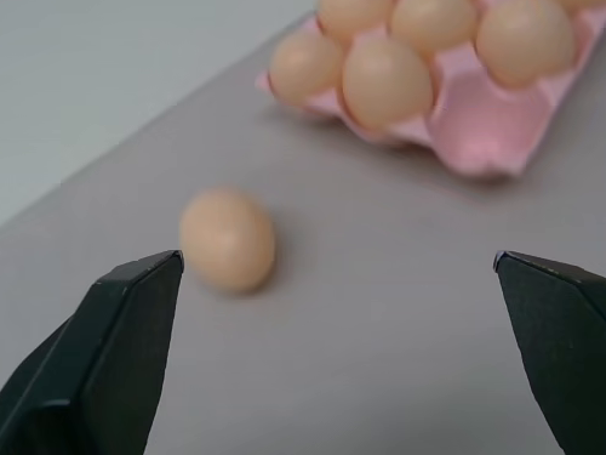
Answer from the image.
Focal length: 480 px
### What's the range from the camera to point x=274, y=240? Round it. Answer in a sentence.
In this image, the depth of point x=274, y=240 is roughly 20 centimeters.

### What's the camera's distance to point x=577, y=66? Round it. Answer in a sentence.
The distance between the lens and point x=577, y=66 is 21 centimeters.

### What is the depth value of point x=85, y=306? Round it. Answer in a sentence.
In camera coordinates, point x=85, y=306 has a depth of 7 centimeters.

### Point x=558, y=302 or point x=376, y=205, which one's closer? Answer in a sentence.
Checking point x=376, y=205 against point x=558, y=302, the one with less depth is point x=558, y=302.

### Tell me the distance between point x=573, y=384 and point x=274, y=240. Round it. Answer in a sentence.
The vector from point x=573, y=384 to point x=274, y=240 has a length of 14 centimeters.

